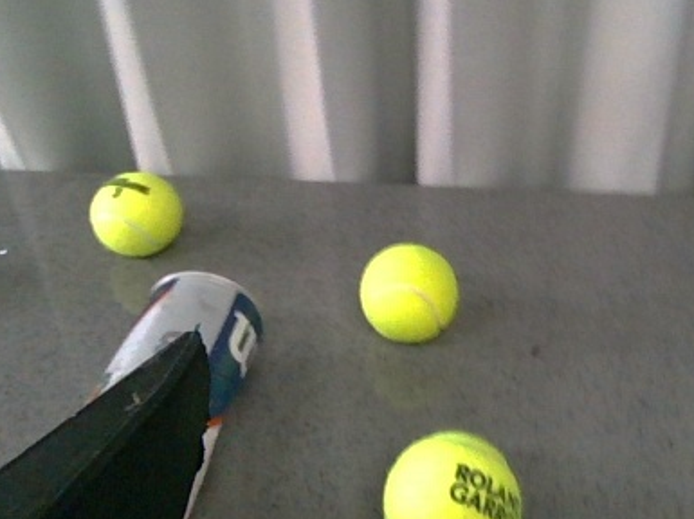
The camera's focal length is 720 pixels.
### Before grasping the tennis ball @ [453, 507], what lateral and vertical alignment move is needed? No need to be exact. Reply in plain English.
Aiming the tool tip at the tennis ball @ [453, 507] without moving forward requires 3 mm left and 215 mm down.

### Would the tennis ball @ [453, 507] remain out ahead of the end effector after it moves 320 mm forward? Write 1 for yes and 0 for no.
0

